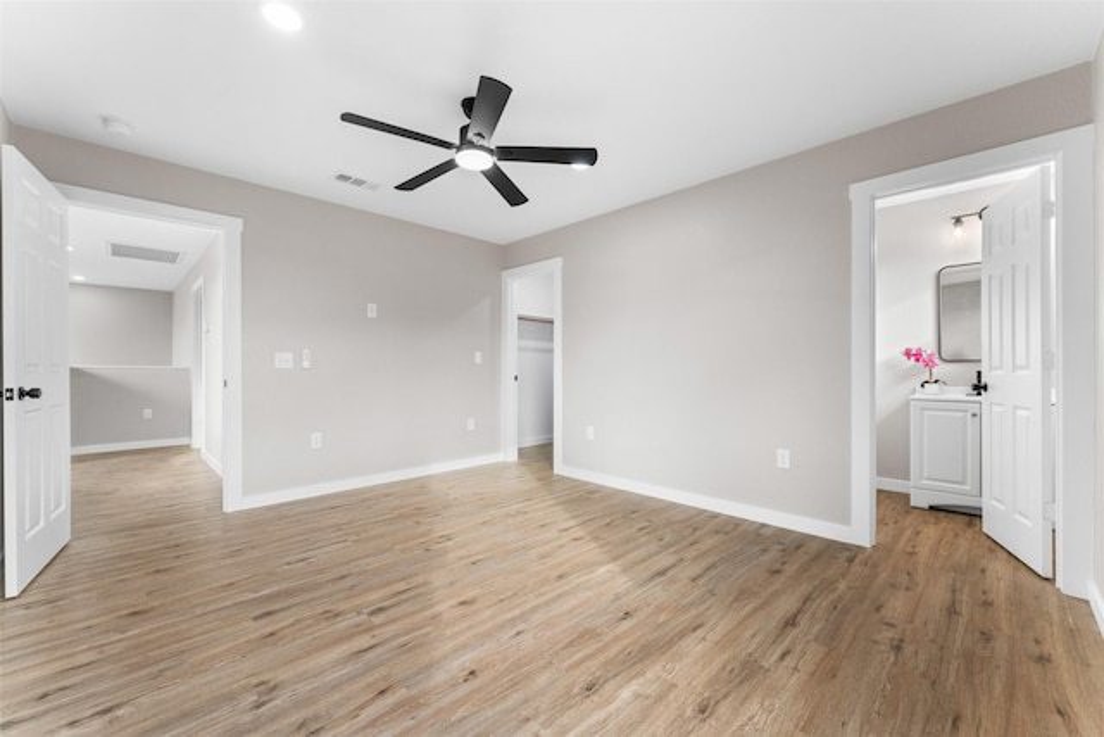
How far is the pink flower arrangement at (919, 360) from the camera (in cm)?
376.1
